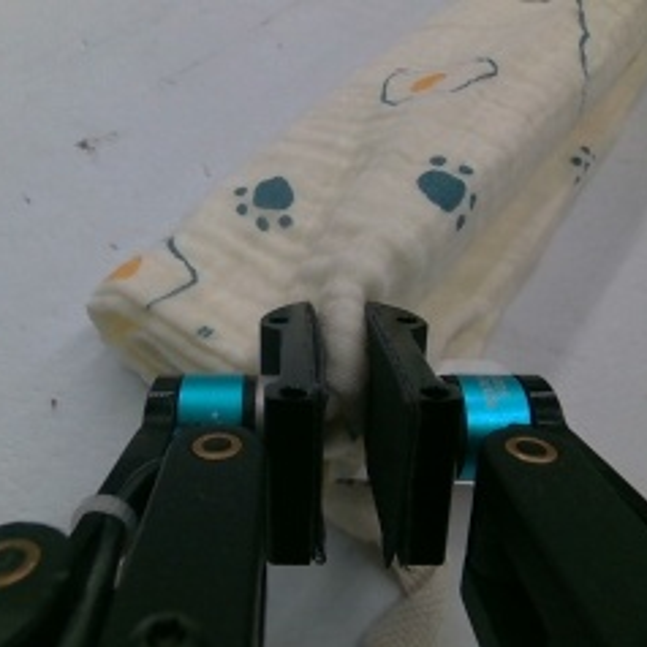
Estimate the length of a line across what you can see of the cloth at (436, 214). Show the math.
Physical span ≈ 7.3 cm
Opposite edges: (332, 98), (511, 296)
Span in the image = √((511 - 332)² + (296 - 98)²) = 267 px
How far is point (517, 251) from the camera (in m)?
0.164
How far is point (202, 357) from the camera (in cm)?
10.2
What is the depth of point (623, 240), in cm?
17.3
